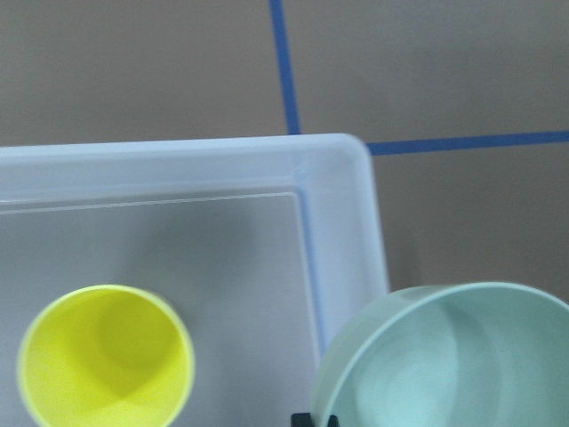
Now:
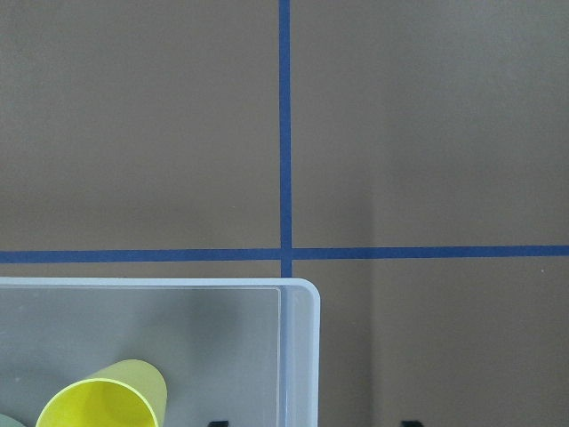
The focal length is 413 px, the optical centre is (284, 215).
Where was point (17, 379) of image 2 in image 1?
out of view
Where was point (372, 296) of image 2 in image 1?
[398, 193]
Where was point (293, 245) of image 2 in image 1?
hidden
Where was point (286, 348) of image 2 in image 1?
[311, 260]
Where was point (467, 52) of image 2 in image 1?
out of view
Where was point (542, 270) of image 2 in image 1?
out of view
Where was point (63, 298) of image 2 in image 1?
[33, 226]
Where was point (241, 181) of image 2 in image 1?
[236, 73]
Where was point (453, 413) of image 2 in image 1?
hidden
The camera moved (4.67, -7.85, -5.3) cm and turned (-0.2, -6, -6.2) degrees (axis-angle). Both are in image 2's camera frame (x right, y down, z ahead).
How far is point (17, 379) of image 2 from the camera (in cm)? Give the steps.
In image 1: out of view, so can't triangulate
Estimated depth ≈ 33.6 cm
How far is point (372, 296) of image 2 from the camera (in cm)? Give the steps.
In image 1: (398, 193)
Lens distortion: small
Corrected for the turn = (398, 193) rotated by (0.2, 6, 6.2) degrees = (448, 206)
Shift in y = 206 − 296 = -90 px
Pixels from centre = 206 − 215 = -9 px
Depth = (focal length × move down − pixels from centre × move ahead) ÷ shift = (413 × (-7.85) − (-9) × (-5.3)) ÷ (-90) = (-3242.05 − 47.7) ÷ (-90) = -3289.75 ÷ (-90) = 36.6 cm
